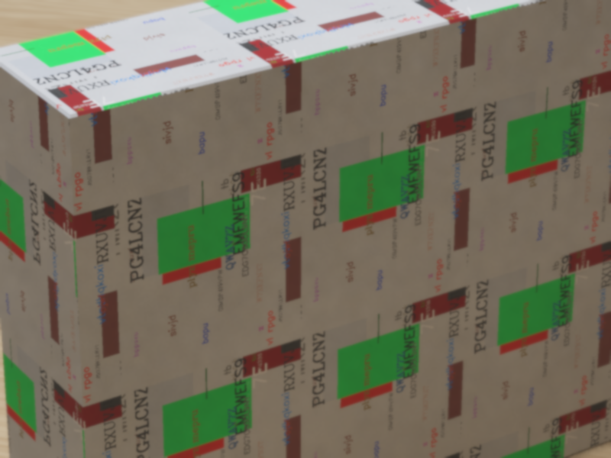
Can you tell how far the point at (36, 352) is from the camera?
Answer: Approximately 717 millimeters.
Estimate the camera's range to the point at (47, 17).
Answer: Approximately 1186 millimeters.
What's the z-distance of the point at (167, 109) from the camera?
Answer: Approximately 671 millimeters.
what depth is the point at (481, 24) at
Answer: Approximately 723 millimeters.
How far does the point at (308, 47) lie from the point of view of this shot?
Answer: Approximately 697 millimeters.
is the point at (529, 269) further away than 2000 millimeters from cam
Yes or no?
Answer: No.
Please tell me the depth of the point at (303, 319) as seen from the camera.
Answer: Approximately 731 millimeters.
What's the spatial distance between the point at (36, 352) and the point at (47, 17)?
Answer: Approximately 493 millimeters.
